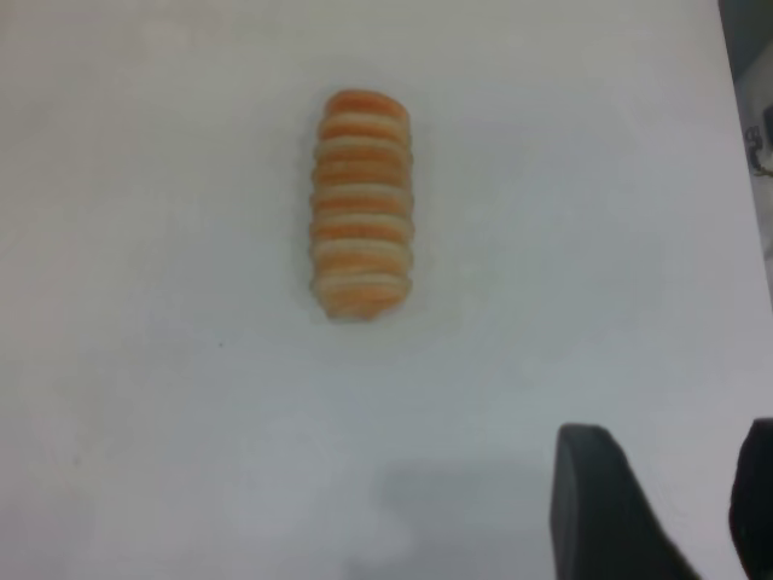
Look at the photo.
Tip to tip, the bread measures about 14.3 centimetres.
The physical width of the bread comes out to 6.3 centimetres.
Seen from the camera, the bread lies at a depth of 43.5 centimetres.
